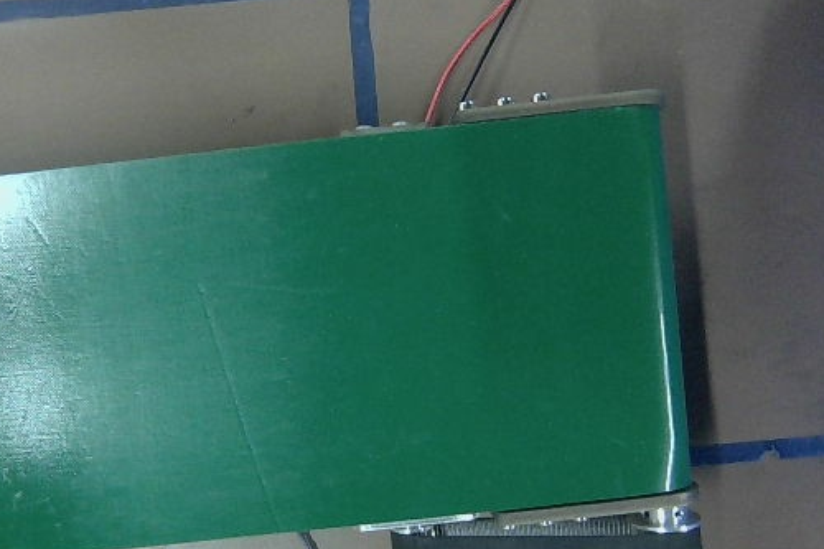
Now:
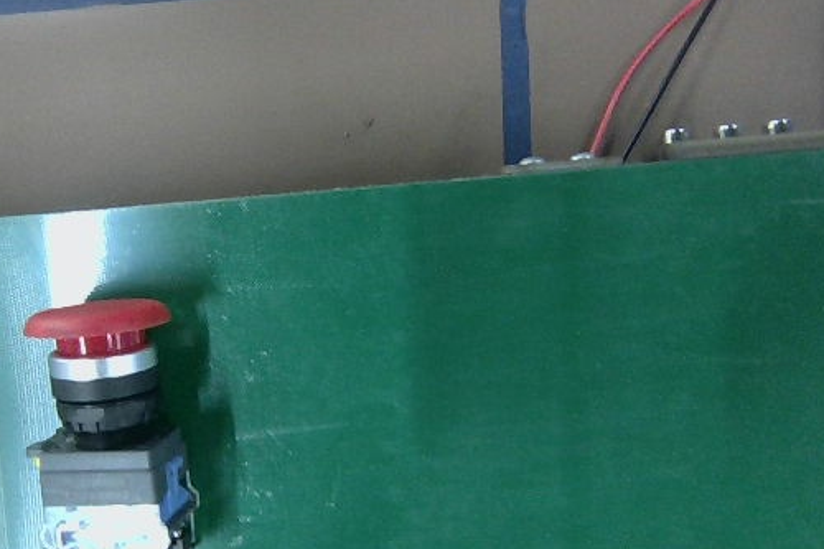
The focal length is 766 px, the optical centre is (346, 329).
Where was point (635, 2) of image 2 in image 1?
[452, 11]
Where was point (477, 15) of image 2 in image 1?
[331, 23]
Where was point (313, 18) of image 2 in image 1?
[201, 27]
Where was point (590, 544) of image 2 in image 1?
[416, 414]
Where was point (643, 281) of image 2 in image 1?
[444, 213]
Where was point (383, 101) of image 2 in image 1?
[259, 92]
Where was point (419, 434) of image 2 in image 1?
[284, 337]
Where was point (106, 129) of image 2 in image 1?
[33, 119]
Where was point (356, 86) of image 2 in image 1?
[238, 80]
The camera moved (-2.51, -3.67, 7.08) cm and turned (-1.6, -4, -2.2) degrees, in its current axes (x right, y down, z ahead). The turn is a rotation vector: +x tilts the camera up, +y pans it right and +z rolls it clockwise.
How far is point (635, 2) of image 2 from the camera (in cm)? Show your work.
In image 1: (452, 11)
Lens distortion: small
Corrected for the turn = (452, 11) rotated by (1.6, 4, 2.2) degrees = (522, -13)
Disparity in x = 522 - 635 = -113 px
Pixels from centre = 522 - 346 = 176 px
Depth = (focal length × move right - pixels from centre × move ahead) / disparity = (766 × (-2.51) - 176 × 7.08) / (-113) = (-1922.66 - 1246.08) / (-113) = -3168.74 / (-113) = 28.0 cm
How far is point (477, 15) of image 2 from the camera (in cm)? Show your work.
In image 1: (331, 23)
Lens distortion: small
Corrected for the turn = (331, 23) rotated by (1.6, 4, 2.2) degrees = (397, -2)
Disparity in x = 397 - 477 = -80 px
Pixels from centre = 397 - 346 = 51 px
Depth = (focal length × move right - pixels from centre × move ahead) / disparity = (766 × (-2.51) - 51 × 7.08) / (-80) = (-1922.66 - 361.08) / (-80) = -2283.74 / (-80) = 28.5 cm
